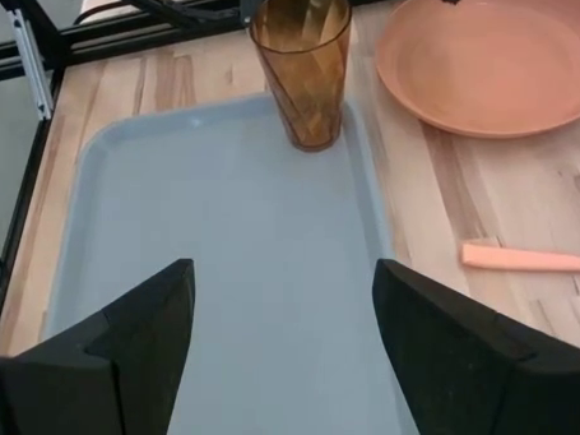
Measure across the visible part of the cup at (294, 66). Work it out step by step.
Real span ≈ 8.8 cm
Edge pixels: (261, 63), (346, 71)
Span in the image = √((346 - 261)² + (71 - 63)²) = 85 px
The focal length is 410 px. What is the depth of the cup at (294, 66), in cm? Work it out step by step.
Distance = focal length × real span / span in the image = 410 × 8.8 / 85 = 42.4 cm
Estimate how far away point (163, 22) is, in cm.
66.9
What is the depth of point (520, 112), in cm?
46.0
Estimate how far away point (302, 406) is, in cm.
35.8
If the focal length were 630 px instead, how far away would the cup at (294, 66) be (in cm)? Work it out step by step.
Distance = focal length × real span / span in the image = 630 × 8.8 / 85 = 65.2 cm
